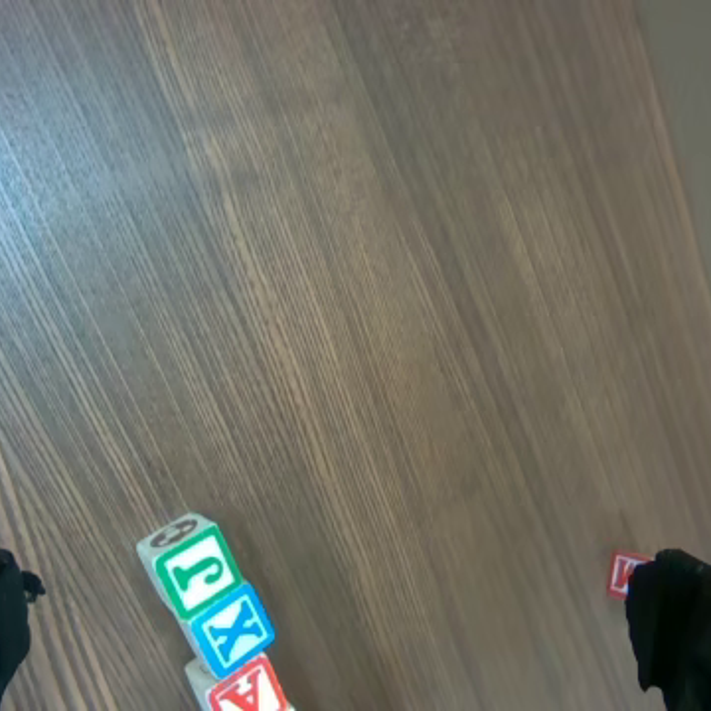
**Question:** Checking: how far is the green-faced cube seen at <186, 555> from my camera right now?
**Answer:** The green-faced cube seen at <186, 555> sits about 25.7 centimetres away.

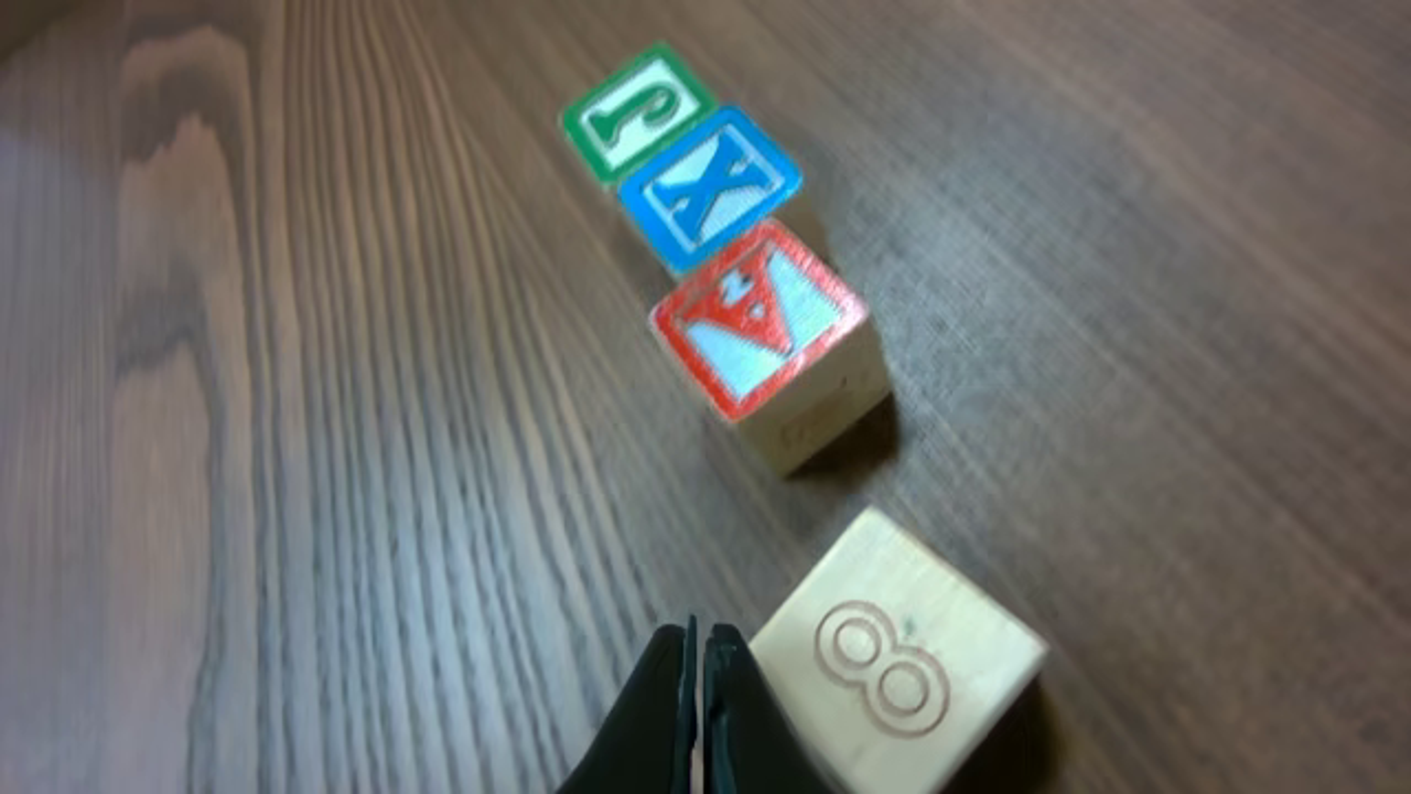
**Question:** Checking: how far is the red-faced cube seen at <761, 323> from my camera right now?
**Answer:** The red-faced cube seen at <761, 323> sits about 12.1 centimetres away.

